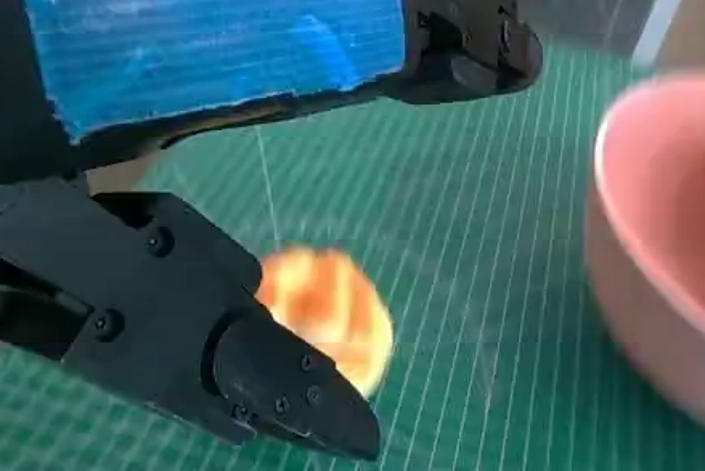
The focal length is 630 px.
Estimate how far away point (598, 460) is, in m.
0.270
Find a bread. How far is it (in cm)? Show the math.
Location: (315, 291)
Edges: (273, 255), (389, 354)
Size in the image = √((389 - 273)² + (354 - 255)²) = 153 px
Physical size ≈ 6.8 cm
Depth = focal length · physical size / size in the image = 630 · 6.8 / 153 = 28.0 cm
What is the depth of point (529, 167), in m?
0.403
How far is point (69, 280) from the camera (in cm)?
7.1
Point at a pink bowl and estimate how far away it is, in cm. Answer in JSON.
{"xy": [644, 180], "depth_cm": 32.6}
